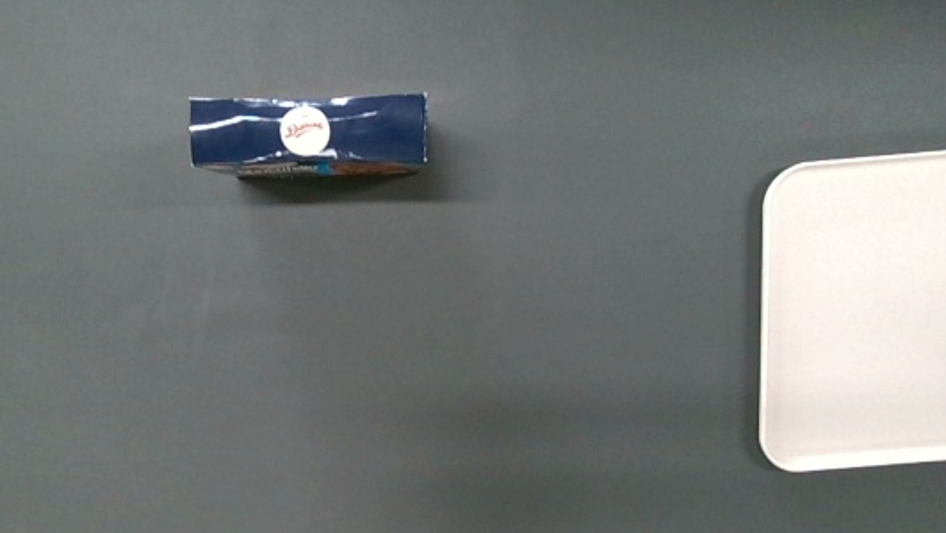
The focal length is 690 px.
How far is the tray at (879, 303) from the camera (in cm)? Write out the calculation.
True size: about 26.5 cm
Edge pixels: (862, 157), (862, 466)
Size in pixels = 466 - 157 = 309 px
Depth = focal length * true size / size in pixels = 690 * 26.5 / 309 = 59.2 cm
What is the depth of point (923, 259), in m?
0.57
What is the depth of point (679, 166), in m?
0.55
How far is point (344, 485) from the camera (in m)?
0.61
